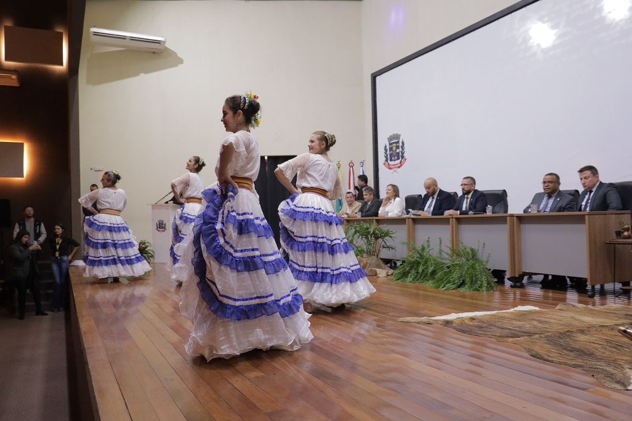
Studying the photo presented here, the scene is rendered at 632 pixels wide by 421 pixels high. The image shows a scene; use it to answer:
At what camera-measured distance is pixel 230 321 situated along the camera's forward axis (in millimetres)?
2637

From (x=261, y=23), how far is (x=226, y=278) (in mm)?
9264

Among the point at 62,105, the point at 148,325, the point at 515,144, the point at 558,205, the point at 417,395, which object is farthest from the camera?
the point at 62,105

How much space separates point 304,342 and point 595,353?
159cm

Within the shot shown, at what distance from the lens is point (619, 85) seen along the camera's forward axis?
5973 millimetres

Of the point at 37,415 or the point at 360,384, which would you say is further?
the point at 37,415

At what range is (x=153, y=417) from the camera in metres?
1.88

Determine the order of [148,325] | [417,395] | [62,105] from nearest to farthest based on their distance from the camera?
[417,395]
[148,325]
[62,105]

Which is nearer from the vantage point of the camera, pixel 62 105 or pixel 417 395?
pixel 417 395

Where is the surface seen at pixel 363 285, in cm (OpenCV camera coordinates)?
(39, 61, 402)

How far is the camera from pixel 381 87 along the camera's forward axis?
10.5 m

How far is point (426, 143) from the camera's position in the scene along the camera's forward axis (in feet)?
30.0

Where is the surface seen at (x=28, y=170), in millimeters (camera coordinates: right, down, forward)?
(-5494, -771, 9469)

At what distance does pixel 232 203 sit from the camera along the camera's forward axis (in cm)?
272

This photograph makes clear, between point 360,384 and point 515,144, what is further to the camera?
point 515,144

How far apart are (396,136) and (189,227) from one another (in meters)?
5.55

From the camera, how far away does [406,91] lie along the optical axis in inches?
381

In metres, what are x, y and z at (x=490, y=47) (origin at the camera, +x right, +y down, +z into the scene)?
(2.75, -2.56, 7.82)

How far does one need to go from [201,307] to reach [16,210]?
834cm

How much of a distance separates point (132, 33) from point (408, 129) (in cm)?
568

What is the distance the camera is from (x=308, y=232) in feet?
12.7

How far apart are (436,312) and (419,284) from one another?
1.82 metres

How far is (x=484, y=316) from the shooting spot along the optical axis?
12.2 feet
